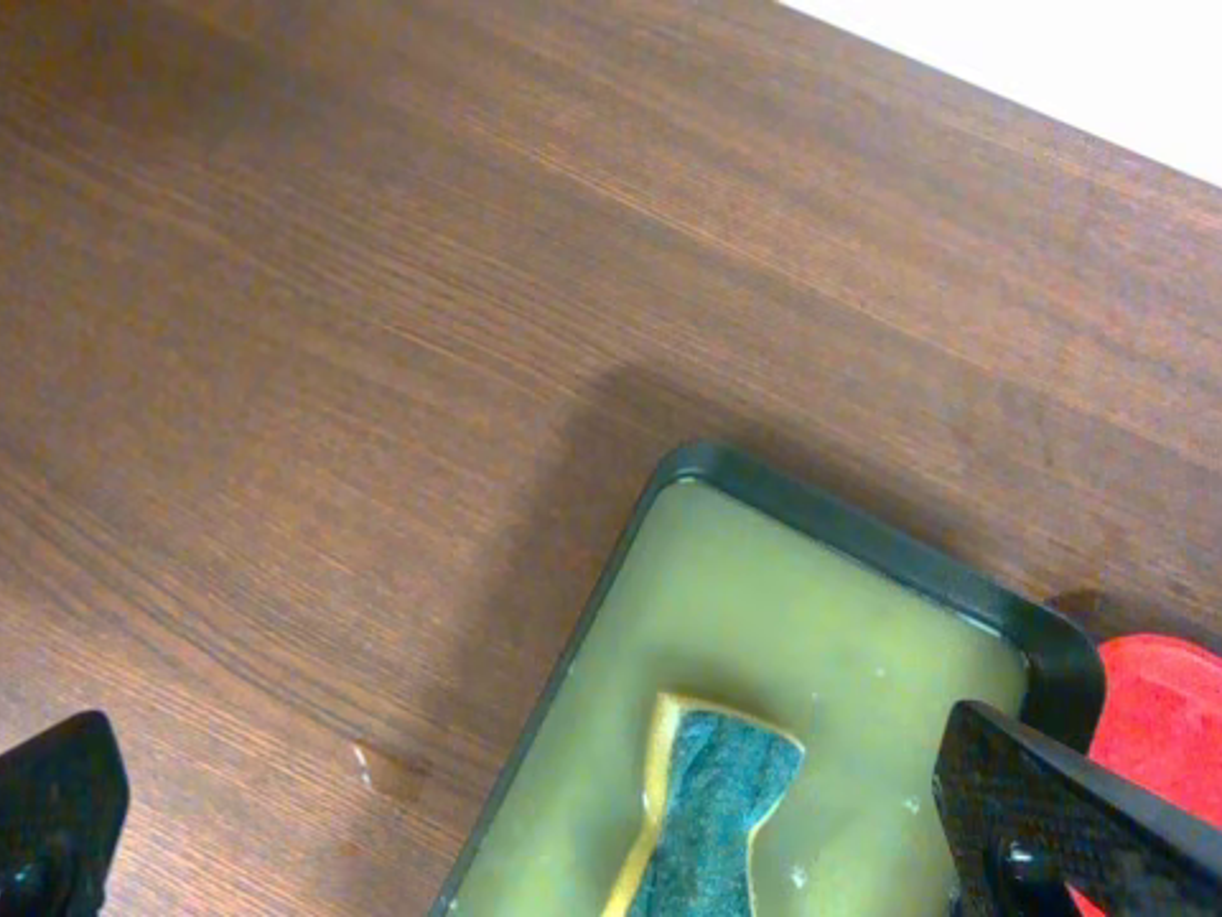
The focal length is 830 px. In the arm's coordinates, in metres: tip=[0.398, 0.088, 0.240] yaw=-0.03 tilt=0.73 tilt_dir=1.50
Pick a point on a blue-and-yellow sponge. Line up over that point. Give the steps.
Blue-and-yellow sponge: pixel (714, 816)
Going straight down, the gripper lands at: (511, 709)
Error right in the picture ≈ 0.079 m
Error up in the picture ≈ -0.039 m
Picture right, in the arm's axes = (cos(yaw), sin(yaw)) = (cos(-0.03), sin(-0.03)) = (1.000, -0.030)
Picture up, in the arm's axes = (-sin(yaw), cos(yaw)) = (0.030, 1.000)
Move = error right × picture right + error up × picture up = 0.079 × (1.000, -0.030) + (-0.039) × (0.030, 1.000) = (0.078, -0.041) m
Target = tip + move = (0.398, 0.088) + (0.078, -0.041) = (0.476, 0.047) m
Length of the move = √(0.078² + (-0.041)²) = 0.088 m
Lined up already (within 0.02 m)? 0.088 ≥ 0.02, so no
